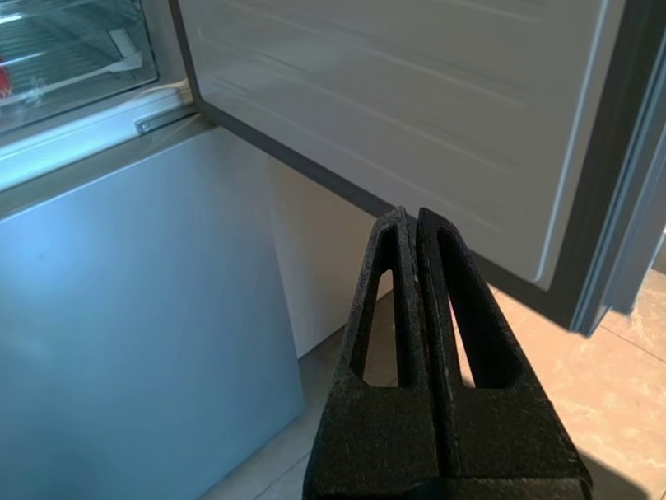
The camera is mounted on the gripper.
Estimate the camera's range to point (253,293).
The camera is 93.3 cm from point (253,293).
Depth of point (216,453) from the viewer?
Depth: 106.1 cm.
At what distance from the camera does point (235,342) appear?
Its depth is about 95.7 cm.
Looking at this photo, is point (257,406) or point (204,204) farther from where the picture was taken?
Point (257,406) is further.
Point (29,138) is how far from the camera?
Close to 60.2 cm.
